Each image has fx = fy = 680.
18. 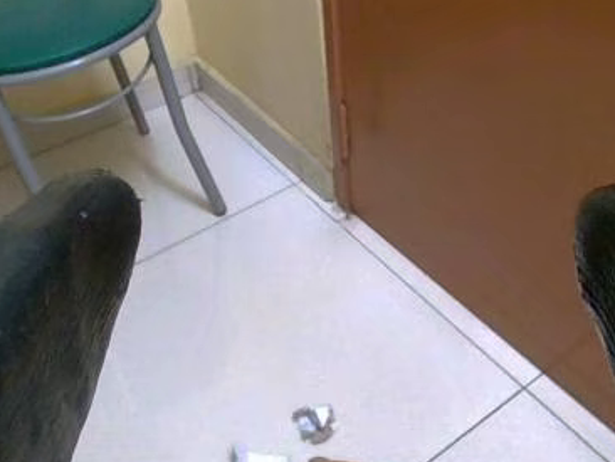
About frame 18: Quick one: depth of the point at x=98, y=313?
0.3 feet
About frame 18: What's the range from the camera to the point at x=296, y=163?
4.1 feet
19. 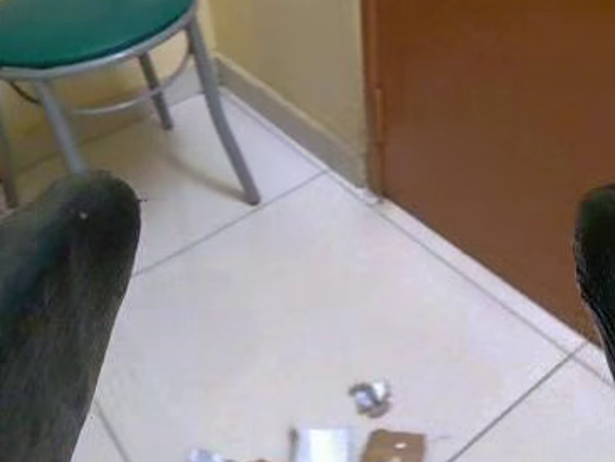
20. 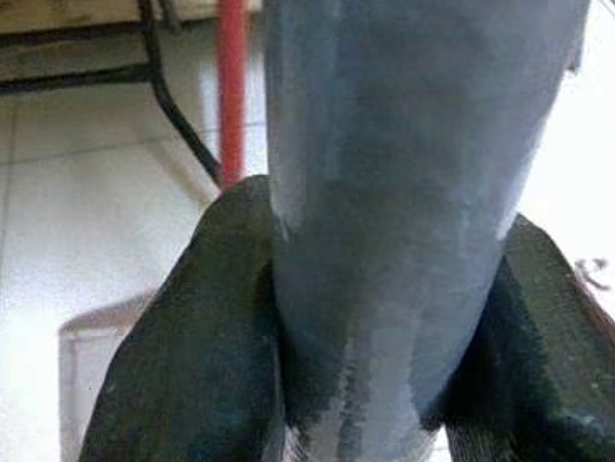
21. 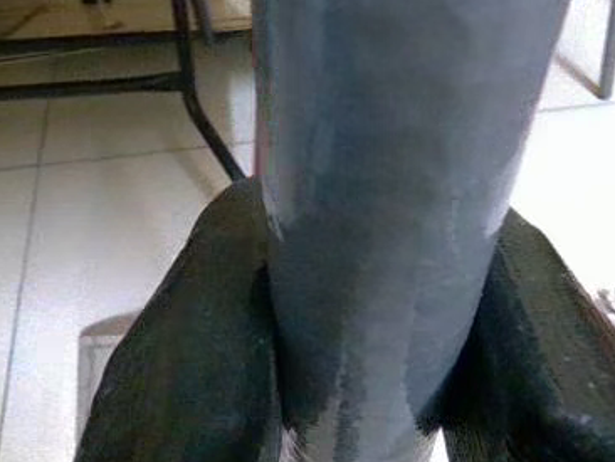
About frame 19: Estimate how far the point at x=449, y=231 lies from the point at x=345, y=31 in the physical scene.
1.2 feet
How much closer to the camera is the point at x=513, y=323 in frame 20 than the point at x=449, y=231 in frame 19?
3.4 feet
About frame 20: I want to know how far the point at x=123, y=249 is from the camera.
3.1 feet
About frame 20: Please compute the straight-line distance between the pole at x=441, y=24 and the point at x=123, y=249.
3.1 feet
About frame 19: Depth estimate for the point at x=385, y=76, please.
3.4 feet
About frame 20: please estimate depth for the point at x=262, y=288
0.2 feet
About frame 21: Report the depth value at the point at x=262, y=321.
0.2 feet
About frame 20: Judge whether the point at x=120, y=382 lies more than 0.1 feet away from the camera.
Yes
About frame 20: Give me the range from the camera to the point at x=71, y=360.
2.8 feet
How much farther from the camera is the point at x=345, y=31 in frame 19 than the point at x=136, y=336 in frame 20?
3.2 feet
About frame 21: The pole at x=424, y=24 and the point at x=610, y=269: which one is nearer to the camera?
The pole at x=424, y=24
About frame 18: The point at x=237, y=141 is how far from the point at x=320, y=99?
1.0 feet
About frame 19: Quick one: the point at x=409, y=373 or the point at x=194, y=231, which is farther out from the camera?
The point at x=194, y=231
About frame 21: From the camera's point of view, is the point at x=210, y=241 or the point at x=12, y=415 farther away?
The point at x=12, y=415
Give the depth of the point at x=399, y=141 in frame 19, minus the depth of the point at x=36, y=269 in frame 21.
0.5 feet
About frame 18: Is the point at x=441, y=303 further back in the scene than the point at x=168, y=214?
No
